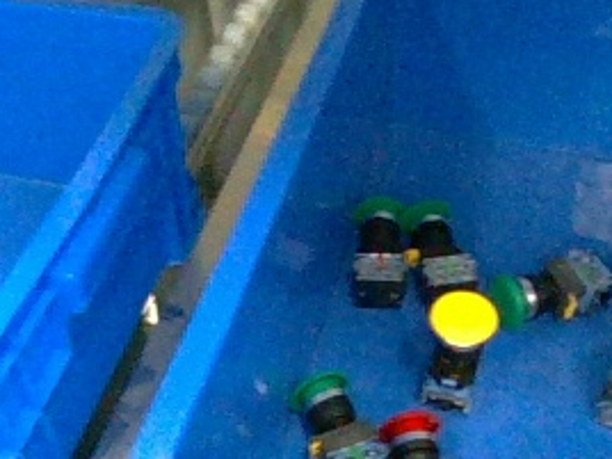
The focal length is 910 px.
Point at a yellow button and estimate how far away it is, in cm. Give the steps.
Location: (464, 318)
Edges: (430, 319), (498, 319)
Apparent size = 498 − 430 = 68 px
Physical size ≈ 3.9 cm
Depth = focal length × physical size ÷ apparent size = 910 × 3.9 ÷ 68 = 52.2 cm
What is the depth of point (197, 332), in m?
0.402
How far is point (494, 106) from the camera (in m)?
0.720
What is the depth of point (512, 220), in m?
0.687
